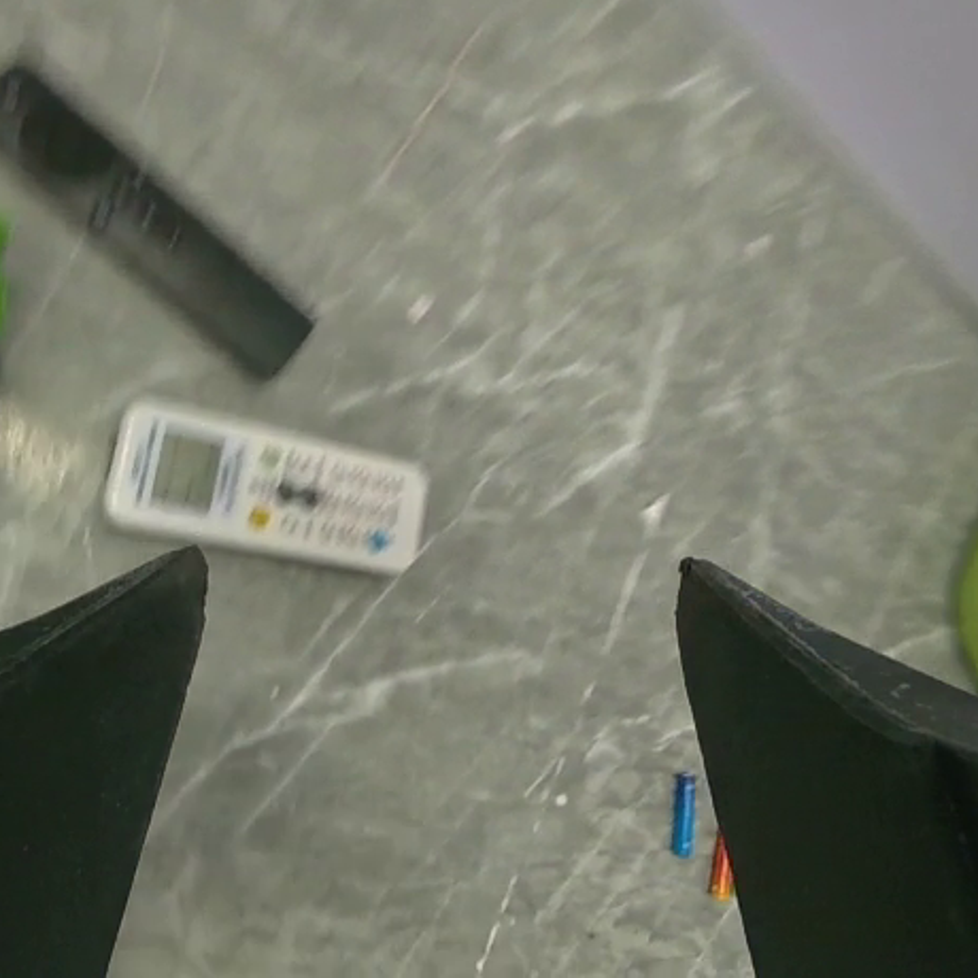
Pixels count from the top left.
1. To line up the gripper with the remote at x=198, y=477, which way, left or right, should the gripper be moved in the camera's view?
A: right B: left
B
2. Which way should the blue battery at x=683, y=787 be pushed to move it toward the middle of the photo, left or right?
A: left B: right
A
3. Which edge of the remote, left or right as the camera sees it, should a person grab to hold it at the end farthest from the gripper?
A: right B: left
B
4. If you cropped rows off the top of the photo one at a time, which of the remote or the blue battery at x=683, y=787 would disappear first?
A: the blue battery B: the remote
B
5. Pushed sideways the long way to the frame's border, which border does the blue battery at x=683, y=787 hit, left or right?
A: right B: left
B
